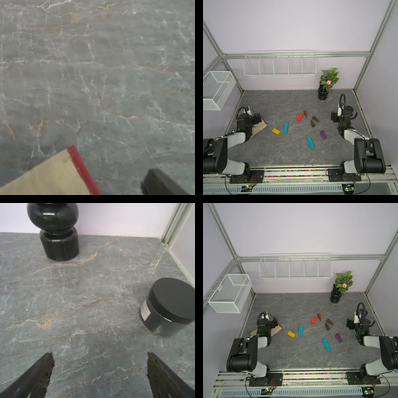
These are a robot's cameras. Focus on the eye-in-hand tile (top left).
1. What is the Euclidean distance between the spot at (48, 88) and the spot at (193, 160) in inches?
Approx. 5in.
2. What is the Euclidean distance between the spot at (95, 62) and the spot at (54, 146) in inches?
Approx. 4in.
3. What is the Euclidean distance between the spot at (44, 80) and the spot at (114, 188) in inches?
Approx. 4in.
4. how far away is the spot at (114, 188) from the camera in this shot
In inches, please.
Approx. 8in.
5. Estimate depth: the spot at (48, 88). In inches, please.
Approx. 9in.
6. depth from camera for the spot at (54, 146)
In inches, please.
Approx. 8in.
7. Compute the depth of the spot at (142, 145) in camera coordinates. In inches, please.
Approx. 9in.
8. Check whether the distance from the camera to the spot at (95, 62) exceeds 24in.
Nope.
